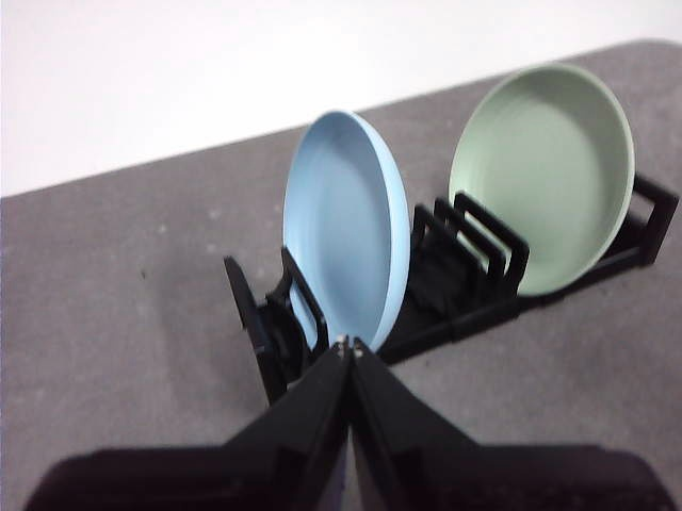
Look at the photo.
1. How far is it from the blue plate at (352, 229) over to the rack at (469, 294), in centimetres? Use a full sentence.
Going straight from the blue plate at (352, 229) to the rack at (469, 294) covers 11.9 cm.
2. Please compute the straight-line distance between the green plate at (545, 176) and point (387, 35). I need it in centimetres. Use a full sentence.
Measured in 3D, the distance from the green plate at (545, 176) to point (387, 35) is 46.7 cm.
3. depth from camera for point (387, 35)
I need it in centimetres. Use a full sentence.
Point (387, 35) is at a depth of 79.7 cm.
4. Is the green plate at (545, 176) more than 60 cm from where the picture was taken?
no
